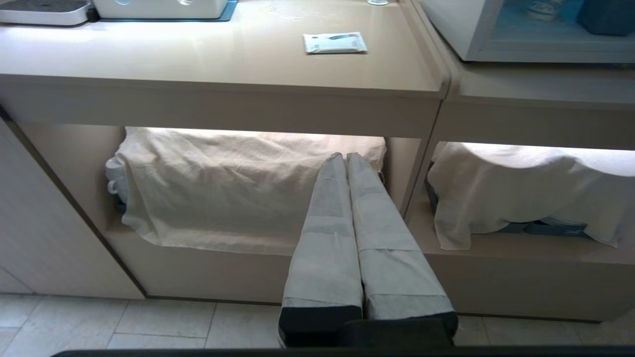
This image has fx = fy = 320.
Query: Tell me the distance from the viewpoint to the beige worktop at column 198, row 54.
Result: Approx. 24.7 in
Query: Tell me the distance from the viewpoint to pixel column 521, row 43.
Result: Approx. 22.8 in
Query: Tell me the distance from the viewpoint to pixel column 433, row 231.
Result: Approx. 37.2 in
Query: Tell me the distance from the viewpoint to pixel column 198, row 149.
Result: Approx. 35.3 in
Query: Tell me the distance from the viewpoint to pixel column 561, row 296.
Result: Approx. 40.6 in
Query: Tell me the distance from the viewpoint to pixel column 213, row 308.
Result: Approx. 46.3 in
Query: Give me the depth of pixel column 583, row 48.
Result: Approx. 23.1 in
